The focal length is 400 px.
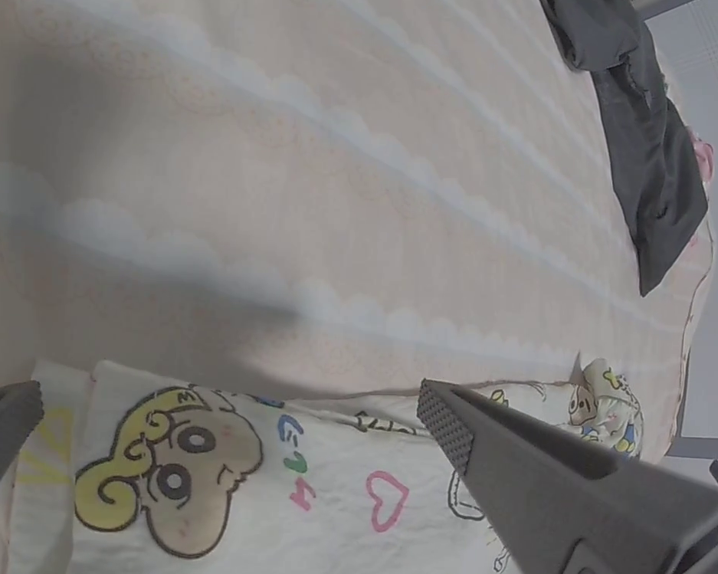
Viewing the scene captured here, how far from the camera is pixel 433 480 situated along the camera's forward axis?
0.162 meters

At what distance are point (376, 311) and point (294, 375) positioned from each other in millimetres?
50

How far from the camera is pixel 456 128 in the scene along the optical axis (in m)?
0.235

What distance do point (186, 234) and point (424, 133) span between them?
147 mm

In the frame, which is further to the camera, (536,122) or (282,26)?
(536,122)

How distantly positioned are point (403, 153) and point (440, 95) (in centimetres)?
6.2

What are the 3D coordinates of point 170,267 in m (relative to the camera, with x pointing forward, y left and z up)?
(0.117, 0.059, 0.005)

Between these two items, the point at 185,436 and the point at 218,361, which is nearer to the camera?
the point at 185,436

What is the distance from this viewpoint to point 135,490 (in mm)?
77

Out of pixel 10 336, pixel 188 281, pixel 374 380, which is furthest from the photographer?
pixel 374 380

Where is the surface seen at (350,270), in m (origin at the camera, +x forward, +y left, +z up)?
(0.172, 0.003, 0.007)

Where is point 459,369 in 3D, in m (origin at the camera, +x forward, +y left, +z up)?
(0.232, -0.056, -0.046)

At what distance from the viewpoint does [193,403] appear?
0.311 feet

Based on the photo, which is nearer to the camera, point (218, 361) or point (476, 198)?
point (218, 361)

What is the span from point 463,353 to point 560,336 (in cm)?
15.6

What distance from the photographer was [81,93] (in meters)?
0.091

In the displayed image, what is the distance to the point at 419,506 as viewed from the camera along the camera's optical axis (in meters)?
0.151

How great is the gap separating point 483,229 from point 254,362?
0.555 ft

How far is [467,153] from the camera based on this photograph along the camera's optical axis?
243 mm

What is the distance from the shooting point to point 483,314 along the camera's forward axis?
25.0cm

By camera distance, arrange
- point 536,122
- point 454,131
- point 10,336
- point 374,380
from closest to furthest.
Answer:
1. point 10,336
2. point 374,380
3. point 454,131
4. point 536,122

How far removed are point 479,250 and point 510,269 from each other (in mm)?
43

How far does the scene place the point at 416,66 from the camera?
0.212 meters
